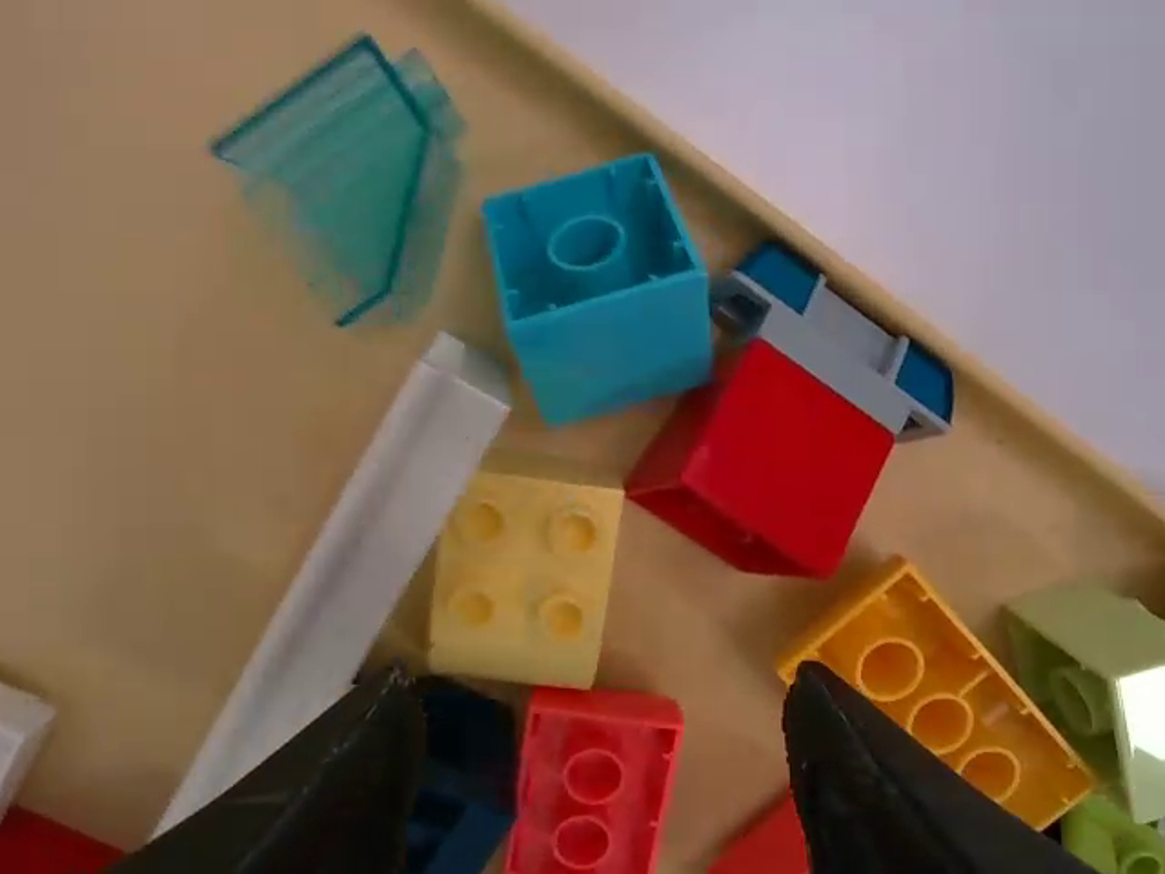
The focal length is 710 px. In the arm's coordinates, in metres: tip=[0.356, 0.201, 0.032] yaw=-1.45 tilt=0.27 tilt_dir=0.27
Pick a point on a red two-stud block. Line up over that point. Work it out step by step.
Red two-stud block: at (592, 783)
Spot straight below the gripper: (609, 592)
Gap right in the picture ~ -0.004 m
Gap up in the picture ~ -0.046 m
Picture right, in the arm's axes = (cos(yaw), sin(yaw)) = (cos(-1.45), sin(-1.45)) = (0.121, -0.993)
Picture up, in the arm's axes = (-sin(yaw), cos(yaw)) = (0.993, 0.121)
Move = gap right * picture right + gap up * picture up = -0.004 * (0.121, -0.993) + (-0.046) * (0.993, 0.121) = (-0.046, -0.002) m
Target = tip + move = (0.356, 0.201) + (-0.046, -0.002) = (0.310, 0.199) m
Distance to move = sqrt((-0.046)**2 + (-0.002)**2) = 0.046 m
Lined up to begin with (within 0.02 m)? 0.046 >= 0.02, so no
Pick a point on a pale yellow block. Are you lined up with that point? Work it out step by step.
Pale yellow block: at (525, 579)
Spot straight below the gripper: (609, 592)
Gap right in the picture ~ -0.016 m
Gap up in the picture ~ 0.003 m
Picture right, in the arm's axes = (cos(yaw), sin(yaw)) = (cos(-1.45), sin(-1.45)) = (0.121, -0.993)
Picture up, in the arm's axes = (-sin(yaw), cos(yaw)) = (0.993, 0.121)
Move = gap right * picture right + gap up * picture up = -0.016 * (0.121, -0.993) + 0.003 * (0.993, 0.121) = (0.001, 0.016) m
Target = tip + move = (0.356, 0.201) + (0.001, 0.016) = (0.357, 0.217) m
Distance to move = sqrt(0.001**2 + 0.016**2) = 0.016 m
Lined up (within 0.02 m)? 0.016 < 0.02, so yes
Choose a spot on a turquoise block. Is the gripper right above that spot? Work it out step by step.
Turquoise block: at (610, 348)
Spot straight below the gripper: (609, 592)
Gap right in the picture ~ 0.000 m
Gap up in the picture ~ 0.045 m
Picture right, in the arm's axes = (cos(yaw), sin(yaw)) = (cos(-1.45), sin(-1.45)) = (0.121, -0.993)
Picture up, in the arm's axes = (-sin(yaw), cos(yaw)) = (0.993, 0.121)
Move = gap right * picture right + gap up * picture up = 0.000 * (0.121, -0.993) + 0.045 * (0.993, 0.121) = (0.045, 0.005) m
Target = tip + move = (0.356, 0.201) + (0.045, 0.005) = (0.401, 0.206) m
Distance to move = sqrt(0.045**2 + 0.005**2) = 0.045 m
Lined up (within 0.02 m)? 0.045 >= 0.02, so no
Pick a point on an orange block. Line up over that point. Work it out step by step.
Orange block: at (934, 691)
Spot straight below the gripper: (609, 592)
Gap right in the picture ~ 0.064 m
Gap up in the picture ~ -0.022 m
Picture right, in the arm's axes = (cos(yaw), sin(yaw)) = (cos(-1.45), sin(-1.45)) = (0.121, -0.993)
Picture up, in the arm's axes = (-sin(yaw), cos(yaw)) = (0.993, 0.121)
Move = gap right * picture right + gap up * picture up = 0.064 * (0.121, -0.993) + (-0.022) * (0.993, 0.121) = (-0.014, -0.066) m
Target = tip + move = (0.356, 0.201) + (-0.014, -0.066) = (0.342, 0.135) m
Distance to move = sqrt((-0.014)**2 + (-0.066)**2) = 0.067 m
Lined up to begin with (within 0.02 m)? 0.067 >= 0.02, so no
